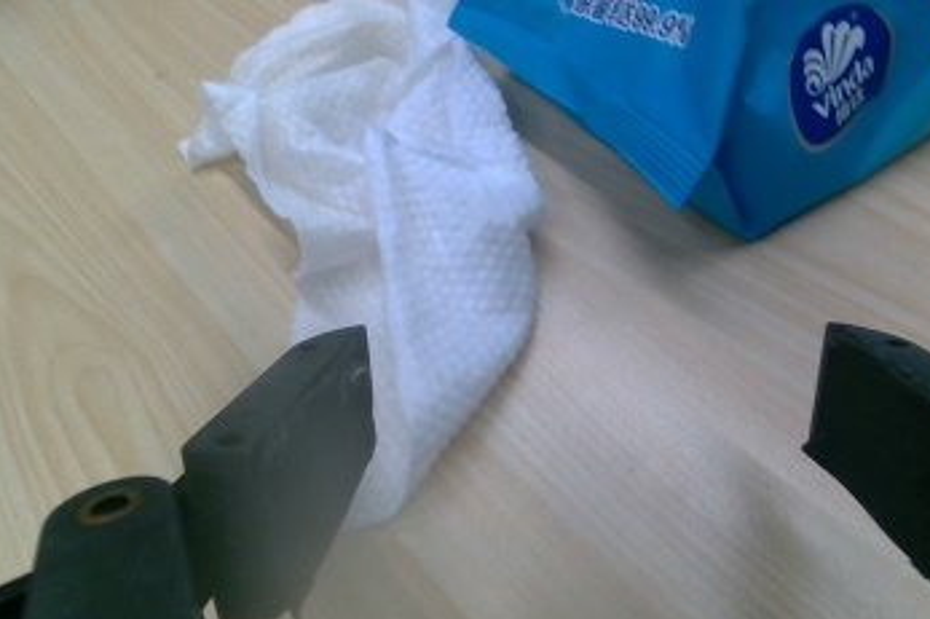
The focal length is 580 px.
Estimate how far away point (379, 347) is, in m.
0.152
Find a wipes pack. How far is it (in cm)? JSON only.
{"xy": [757, 100], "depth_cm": 12.8}
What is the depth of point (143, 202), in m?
0.195
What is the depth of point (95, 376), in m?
0.161
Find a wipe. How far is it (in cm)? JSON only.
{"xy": [357, 111], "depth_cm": 19.0}
